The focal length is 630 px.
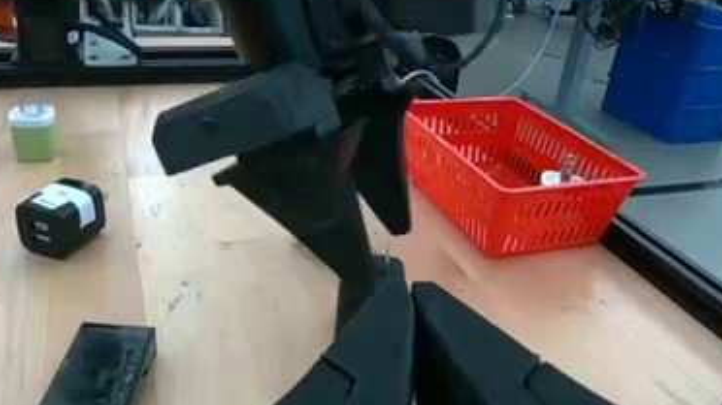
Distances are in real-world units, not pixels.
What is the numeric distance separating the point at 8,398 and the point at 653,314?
1.105ft

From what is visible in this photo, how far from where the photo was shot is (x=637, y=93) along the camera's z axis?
308.6 centimetres

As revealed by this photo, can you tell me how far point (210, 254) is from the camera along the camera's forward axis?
37.6cm

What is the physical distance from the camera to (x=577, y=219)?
405mm

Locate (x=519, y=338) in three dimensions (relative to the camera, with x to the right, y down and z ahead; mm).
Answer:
(84, 72, 337)

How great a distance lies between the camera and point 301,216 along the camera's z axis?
0.26 metres

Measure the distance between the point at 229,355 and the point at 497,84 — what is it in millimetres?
3230

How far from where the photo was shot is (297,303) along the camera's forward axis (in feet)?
1.13

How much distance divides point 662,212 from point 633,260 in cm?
213.5

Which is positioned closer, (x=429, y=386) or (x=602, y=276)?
(x=429, y=386)

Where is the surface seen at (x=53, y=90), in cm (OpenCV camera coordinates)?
(-29.6, -10.8, 59.4)

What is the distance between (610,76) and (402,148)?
10.572 ft

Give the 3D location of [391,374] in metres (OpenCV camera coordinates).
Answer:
(0.003, 0.019, 0.071)

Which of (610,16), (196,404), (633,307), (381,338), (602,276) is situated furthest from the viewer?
(610,16)

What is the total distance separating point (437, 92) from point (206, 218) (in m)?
0.31

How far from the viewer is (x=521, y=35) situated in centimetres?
417.7

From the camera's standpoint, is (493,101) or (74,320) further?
(493,101)

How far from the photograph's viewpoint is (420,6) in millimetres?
252

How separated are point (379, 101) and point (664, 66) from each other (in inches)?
118.34

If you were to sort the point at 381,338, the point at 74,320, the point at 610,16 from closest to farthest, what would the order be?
the point at 381,338
the point at 74,320
the point at 610,16

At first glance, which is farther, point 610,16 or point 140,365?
point 610,16

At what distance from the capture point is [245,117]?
0.656ft

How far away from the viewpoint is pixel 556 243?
41.2 cm
